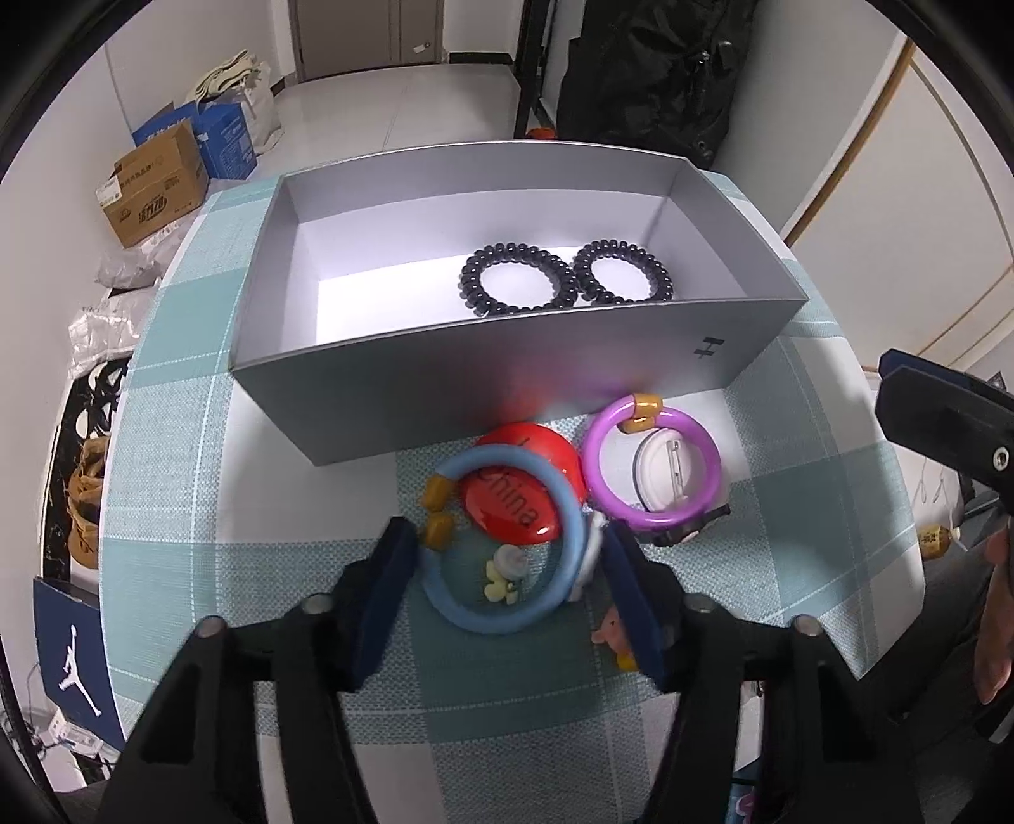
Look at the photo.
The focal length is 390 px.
A string stretched from the small cartoon charm seen at column 508, row 565 to the grey box seen at column 360, row 347 would measure 3 inches.
The estimated depth of the small cartoon charm seen at column 508, row 565 from the camera is 4 inches.
Between the grey box and the red badge, the lens is nearest to the grey box.
